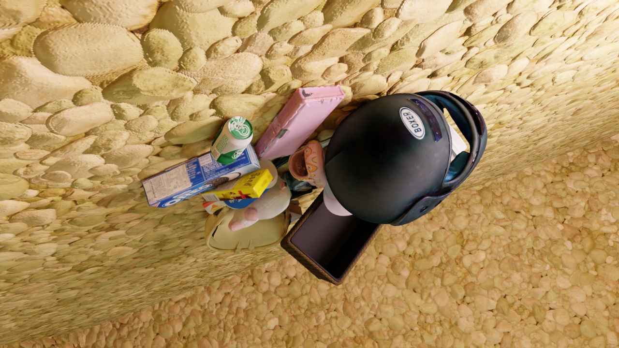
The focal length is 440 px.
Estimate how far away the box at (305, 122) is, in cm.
82.6
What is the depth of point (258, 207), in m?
1.04
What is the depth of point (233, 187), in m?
0.88
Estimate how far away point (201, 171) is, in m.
0.84
